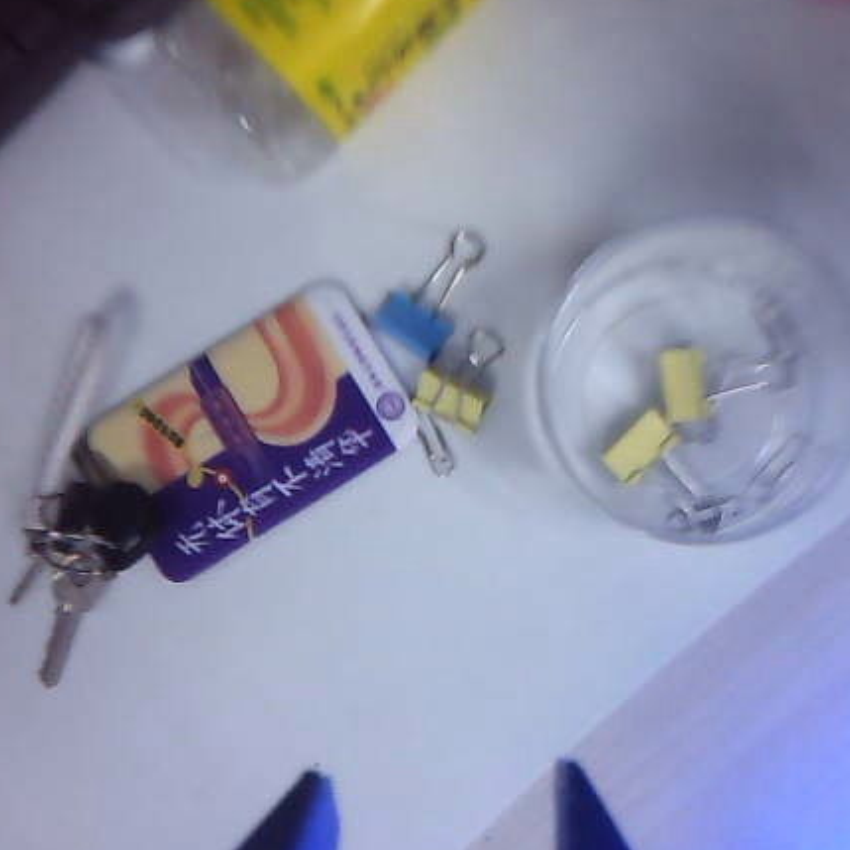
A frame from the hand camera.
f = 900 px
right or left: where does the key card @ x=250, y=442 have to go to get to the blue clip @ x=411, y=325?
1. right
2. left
1
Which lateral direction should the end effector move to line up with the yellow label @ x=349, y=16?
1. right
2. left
2
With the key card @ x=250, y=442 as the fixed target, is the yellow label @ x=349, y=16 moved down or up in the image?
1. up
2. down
2
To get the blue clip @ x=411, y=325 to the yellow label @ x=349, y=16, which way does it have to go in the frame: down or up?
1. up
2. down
1
